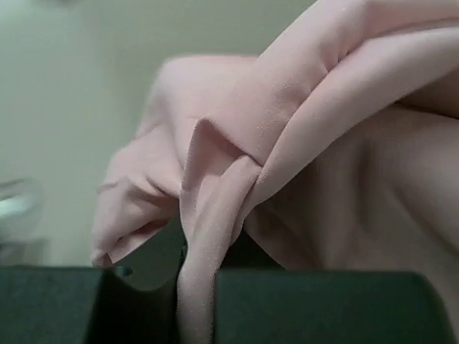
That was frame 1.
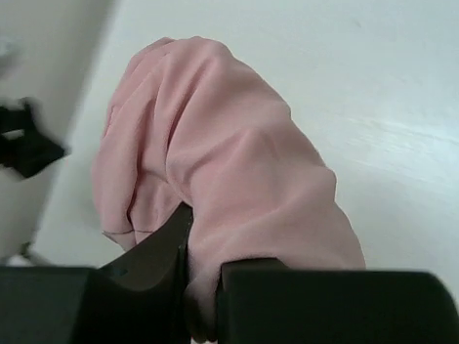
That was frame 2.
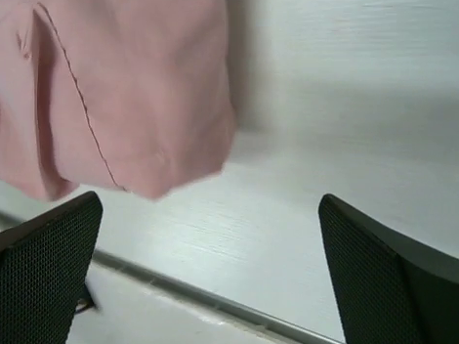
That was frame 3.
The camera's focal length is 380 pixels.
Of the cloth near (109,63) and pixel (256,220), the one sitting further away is pixel (256,220).
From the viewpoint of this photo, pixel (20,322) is 9.3 cm away.
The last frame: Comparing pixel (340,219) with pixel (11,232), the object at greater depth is pixel (340,219).
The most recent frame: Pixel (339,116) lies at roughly 23.1 cm from the camera.
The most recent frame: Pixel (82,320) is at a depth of 68.9 cm.
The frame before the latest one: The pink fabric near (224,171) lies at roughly 11.2 cm from the camera.
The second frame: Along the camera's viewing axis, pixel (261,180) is 11.0 cm out.
